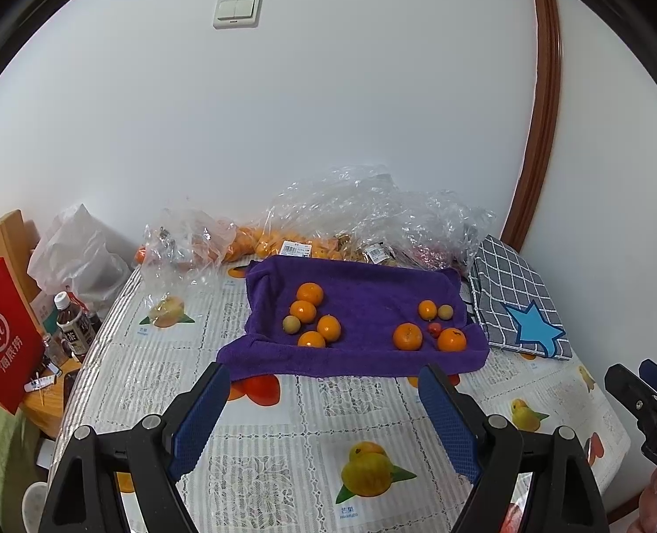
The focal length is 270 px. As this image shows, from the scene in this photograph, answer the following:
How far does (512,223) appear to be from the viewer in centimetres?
68.6

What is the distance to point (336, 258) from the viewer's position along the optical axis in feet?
1.713

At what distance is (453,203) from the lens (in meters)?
0.465

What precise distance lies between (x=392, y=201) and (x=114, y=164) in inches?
25.00

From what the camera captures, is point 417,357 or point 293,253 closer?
point 417,357

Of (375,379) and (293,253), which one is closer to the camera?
(375,379)

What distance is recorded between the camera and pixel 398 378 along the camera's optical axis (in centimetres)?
32.1

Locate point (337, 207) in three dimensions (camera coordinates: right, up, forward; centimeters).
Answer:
(1.8, 12.3, 56.0)

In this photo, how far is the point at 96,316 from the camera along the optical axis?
1.331 feet

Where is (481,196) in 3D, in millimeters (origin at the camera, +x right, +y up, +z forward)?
(427, 206, 658)

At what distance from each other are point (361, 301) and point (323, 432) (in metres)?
0.237

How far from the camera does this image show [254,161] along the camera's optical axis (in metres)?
0.526

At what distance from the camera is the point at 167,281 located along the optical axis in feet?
1.258

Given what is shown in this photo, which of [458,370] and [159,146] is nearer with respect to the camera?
[458,370]

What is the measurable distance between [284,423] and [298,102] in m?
0.553

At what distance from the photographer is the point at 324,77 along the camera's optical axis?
0.460 meters

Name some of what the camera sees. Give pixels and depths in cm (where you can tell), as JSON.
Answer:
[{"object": "pale green fruit", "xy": [444, 312], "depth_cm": 42.0}, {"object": "red bag", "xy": [2, 335]}, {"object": "blue star", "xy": [538, 328], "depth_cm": 40.6}, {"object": "purple towel", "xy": [364, 296], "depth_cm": 45.7}]

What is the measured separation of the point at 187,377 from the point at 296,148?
470 mm
